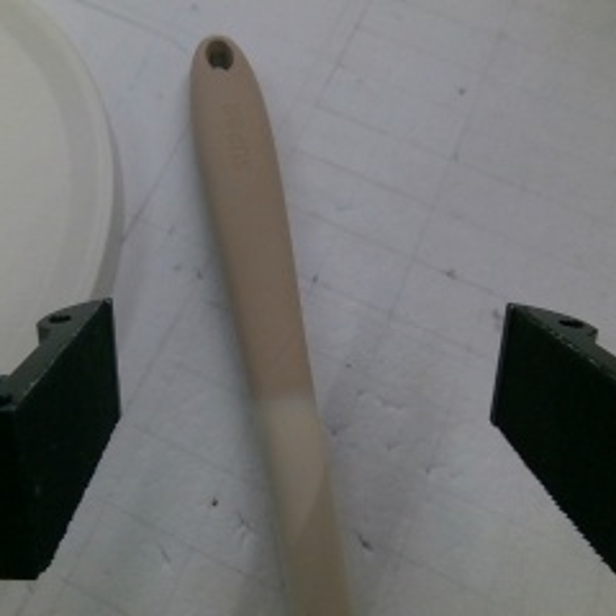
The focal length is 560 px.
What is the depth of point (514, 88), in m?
0.19
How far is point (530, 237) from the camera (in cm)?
17.1
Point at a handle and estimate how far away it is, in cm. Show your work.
Position in the image: (257, 242)
Opposite edges: (236, 334), (302, 321)
Size in the image = sqrt((302 - 236)**2 + (334 - 321)**2) = 67 px
Actual size ~ 1.7 cm
Distance from the camera = focal length * actual size / size in the image = 560 * 1.7 / 67 = 14.2 cm
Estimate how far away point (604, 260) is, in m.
0.17
